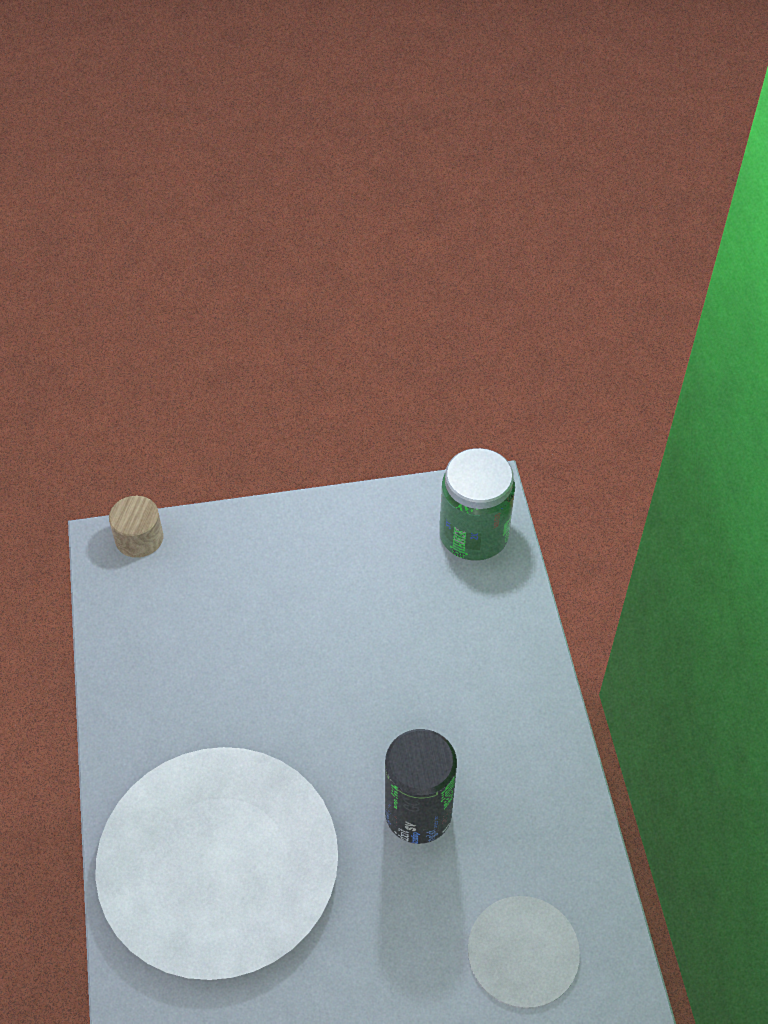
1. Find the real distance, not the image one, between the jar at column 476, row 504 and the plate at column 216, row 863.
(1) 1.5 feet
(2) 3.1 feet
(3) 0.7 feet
(1) 1.5 feet
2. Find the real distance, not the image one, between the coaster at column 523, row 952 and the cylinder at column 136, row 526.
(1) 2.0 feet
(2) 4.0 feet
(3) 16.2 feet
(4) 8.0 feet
(1) 2.0 feet
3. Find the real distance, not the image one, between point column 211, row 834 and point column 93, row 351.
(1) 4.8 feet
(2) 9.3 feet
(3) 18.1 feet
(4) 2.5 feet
(1) 4.8 feet
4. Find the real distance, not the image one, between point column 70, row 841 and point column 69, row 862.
0.1 feet.
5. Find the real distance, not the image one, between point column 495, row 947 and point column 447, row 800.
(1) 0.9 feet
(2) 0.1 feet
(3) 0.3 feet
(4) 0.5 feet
(4) 0.5 feet
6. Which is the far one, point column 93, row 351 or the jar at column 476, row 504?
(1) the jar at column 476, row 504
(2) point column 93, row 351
(2) point column 93, row 351
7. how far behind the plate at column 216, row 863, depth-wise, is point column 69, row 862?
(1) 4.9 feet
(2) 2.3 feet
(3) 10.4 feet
(2) 2.3 feet
